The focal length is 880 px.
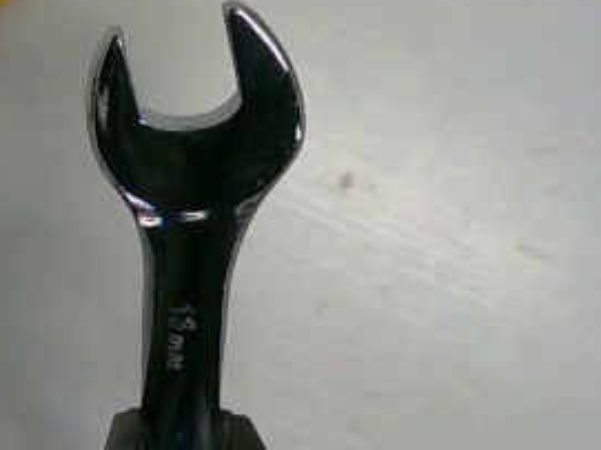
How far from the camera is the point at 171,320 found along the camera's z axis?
0.417 ft

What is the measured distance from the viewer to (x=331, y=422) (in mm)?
272

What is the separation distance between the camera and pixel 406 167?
26.5cm

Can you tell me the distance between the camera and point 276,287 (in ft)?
0.865

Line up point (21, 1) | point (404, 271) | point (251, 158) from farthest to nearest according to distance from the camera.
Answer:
point (404, 271) > point (21, 1) > point (251, 158)

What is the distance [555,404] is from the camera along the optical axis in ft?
0.930

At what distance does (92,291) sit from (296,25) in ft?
0.319

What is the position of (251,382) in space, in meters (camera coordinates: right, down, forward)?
(-0.015, 0.049, 0.266)

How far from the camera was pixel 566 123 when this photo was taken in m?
0.271

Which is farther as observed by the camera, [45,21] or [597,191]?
[597,191]

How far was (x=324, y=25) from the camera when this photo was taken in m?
0.256

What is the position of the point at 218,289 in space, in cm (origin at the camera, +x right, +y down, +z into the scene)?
(-1.2, 1.0, 12.8)

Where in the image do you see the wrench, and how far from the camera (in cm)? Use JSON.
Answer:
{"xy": [191, 202], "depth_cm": 12.1}

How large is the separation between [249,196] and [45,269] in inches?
5.77

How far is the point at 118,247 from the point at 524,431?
0.463 feet

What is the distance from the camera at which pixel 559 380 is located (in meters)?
0.283

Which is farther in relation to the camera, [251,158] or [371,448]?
[371,448]

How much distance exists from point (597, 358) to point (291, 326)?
0.321 feet
